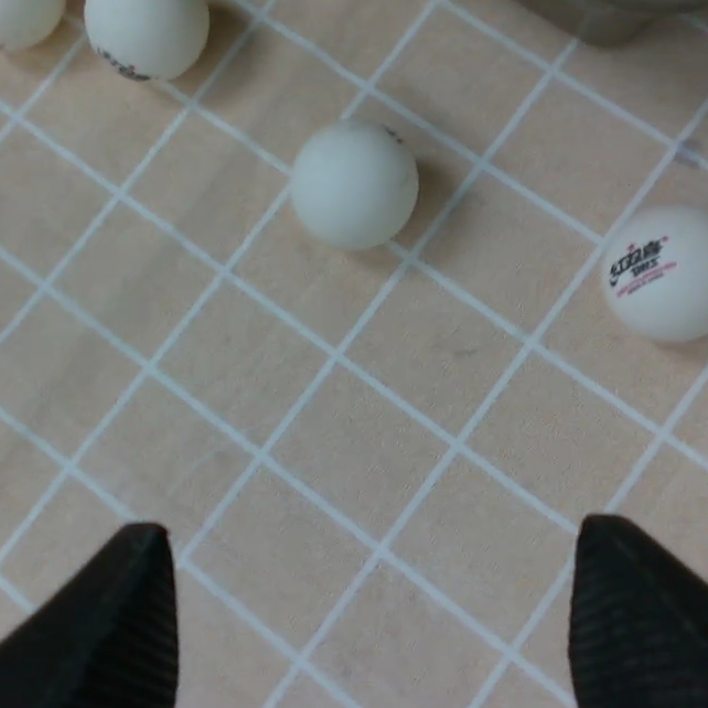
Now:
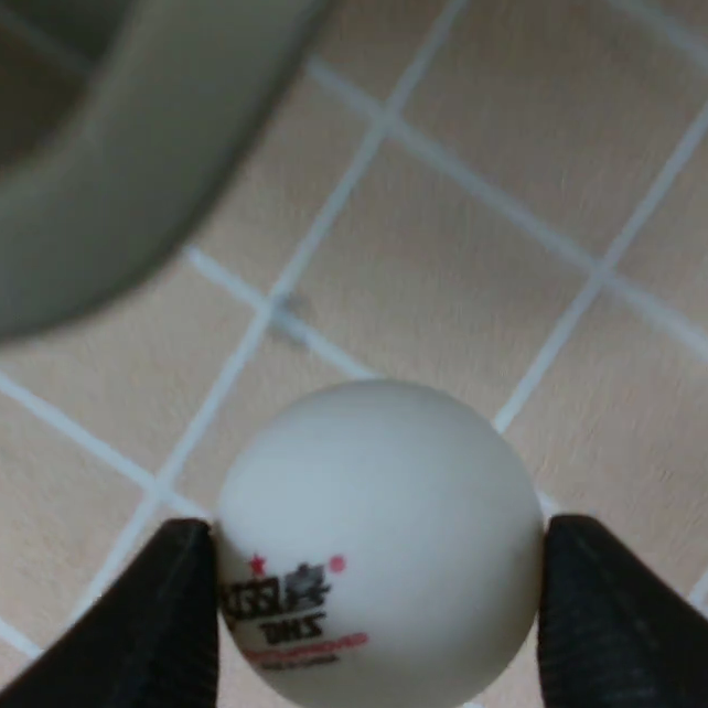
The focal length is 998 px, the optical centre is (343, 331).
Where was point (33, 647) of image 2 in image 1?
[519, 333]
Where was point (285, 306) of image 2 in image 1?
[685, 145]
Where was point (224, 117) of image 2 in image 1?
out of view
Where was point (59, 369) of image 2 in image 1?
[547, 176]
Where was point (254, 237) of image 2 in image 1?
[667, 107]
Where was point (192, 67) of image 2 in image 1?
out of view
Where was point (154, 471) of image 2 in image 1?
[602, 234]
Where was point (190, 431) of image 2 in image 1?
[624, 213]
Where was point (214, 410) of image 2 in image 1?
[639, 202]
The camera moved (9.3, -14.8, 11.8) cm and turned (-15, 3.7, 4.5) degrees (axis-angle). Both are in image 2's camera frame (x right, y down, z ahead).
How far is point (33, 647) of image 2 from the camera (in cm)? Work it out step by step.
In image 1: (519, 333)
Lens distortion: small
Corrected for the turn = (519, 333) rotated by (15, -3.7, -4.5) degrees = (447, 55)
Parallax in y = 55 - 647 = -592 px
Pixels from centre = 55 - 331 = -276 px
Depth = (focal length * move down - pixels from centre * move ahead) / parallax = (998 * (-14.8) - (-276) * 11.8) / (-592) = (-14770.4 - (-3256.8)) / (-592) = -11513.6 / (-592) = 19.4 cm
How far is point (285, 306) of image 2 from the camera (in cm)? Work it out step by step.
In image 1: (685, 145)
Lens distortion: small
Corrected for the turn = (685, 145) rotated by (15, -3.7, -4.5) degrees = (615, -166)
Parallax in y = -166 - 306 = -472 px
Pixels from centre = -166 - 331 = -497 px
Depth = (focal length * move down - pixels from centre * move ahead) / parallax = (998 * (-14.8) - (-497) * 11.8) / (-472) = (-14770.4 - (-5864.6)) / (-472) = -8905.8 / (-472) = 18.9 cm
